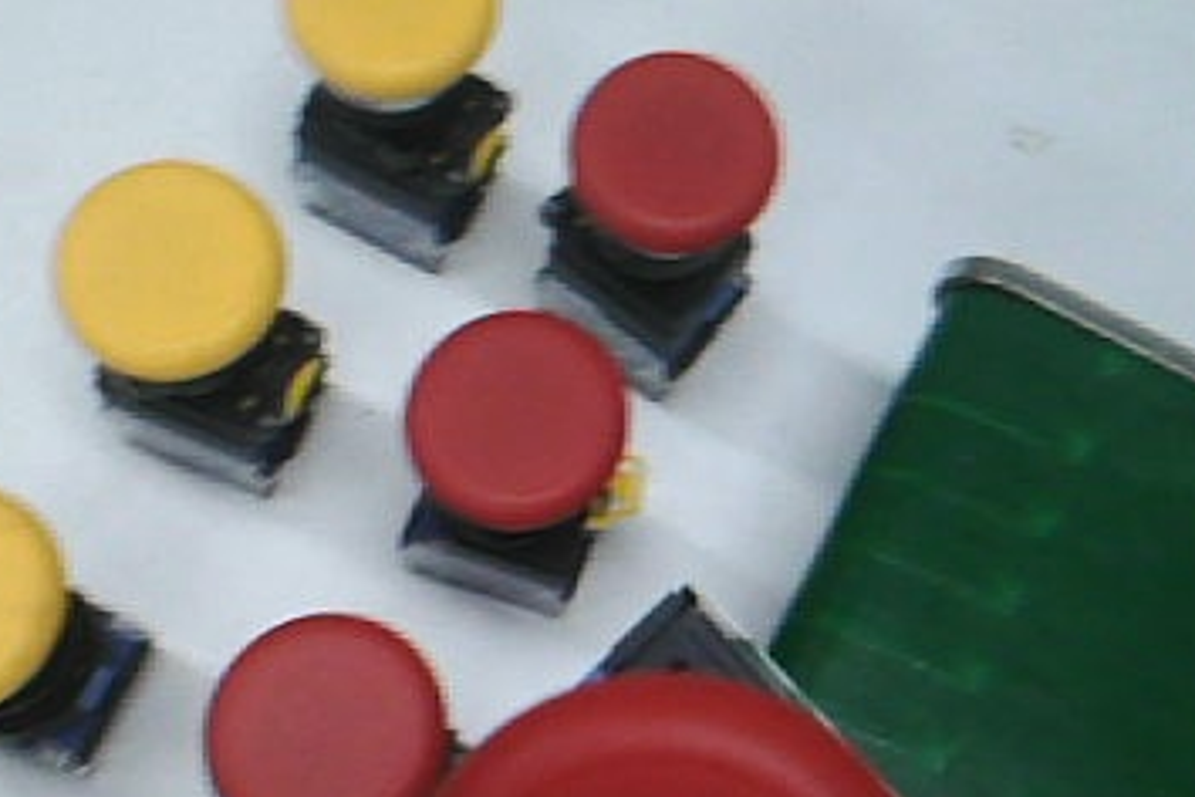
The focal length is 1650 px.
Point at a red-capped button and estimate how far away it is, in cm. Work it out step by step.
Pixel: (325, 714)
Opposite edges: (206, 738), (445, 720)
Apparent size = √((445 − 206)² + (738 − 720)²) = 240 px
Physical size ≈ 3.7 cm
Distance = focal length × physical size ÷ apparent size = 1650 × 3.7 ÷ 240 = 25.4 cm
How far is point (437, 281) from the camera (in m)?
0.36
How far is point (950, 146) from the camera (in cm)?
38.1
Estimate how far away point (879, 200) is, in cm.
37.6
